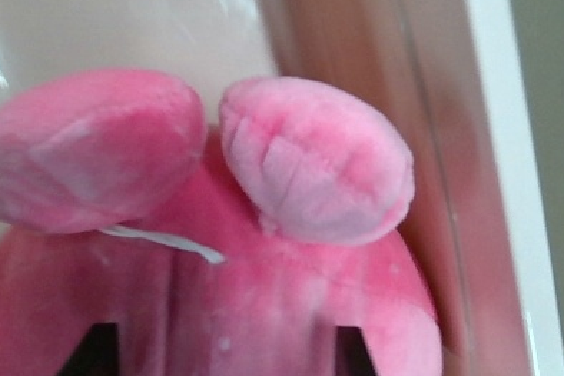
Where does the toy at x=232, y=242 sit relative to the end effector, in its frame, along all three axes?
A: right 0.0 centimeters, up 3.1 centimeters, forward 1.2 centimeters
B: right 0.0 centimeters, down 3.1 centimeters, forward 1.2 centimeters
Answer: A
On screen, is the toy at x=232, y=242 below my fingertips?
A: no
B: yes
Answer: A
